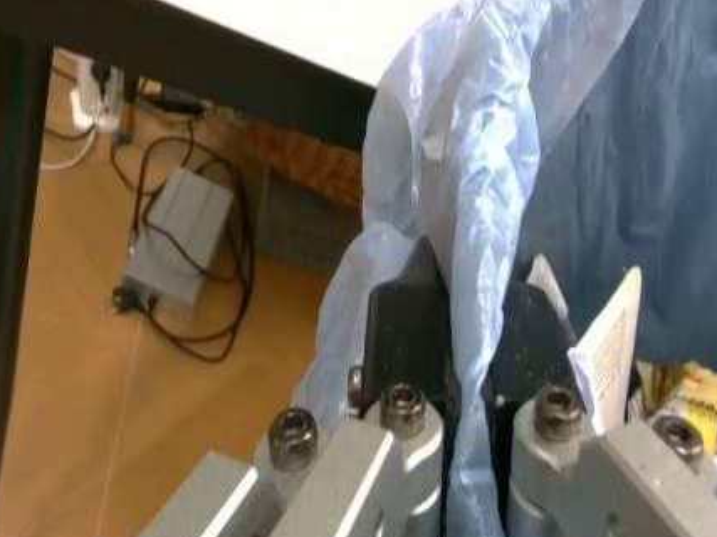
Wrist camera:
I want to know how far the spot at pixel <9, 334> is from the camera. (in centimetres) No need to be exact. 45 cm
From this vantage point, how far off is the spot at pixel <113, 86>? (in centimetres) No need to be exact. 114 cm
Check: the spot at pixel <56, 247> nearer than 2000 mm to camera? Yep
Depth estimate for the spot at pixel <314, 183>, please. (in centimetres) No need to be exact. 116 cm
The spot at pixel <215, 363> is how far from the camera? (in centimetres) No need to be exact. 103 cm
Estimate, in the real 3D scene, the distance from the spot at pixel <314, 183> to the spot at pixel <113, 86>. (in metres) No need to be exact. 0.43 m
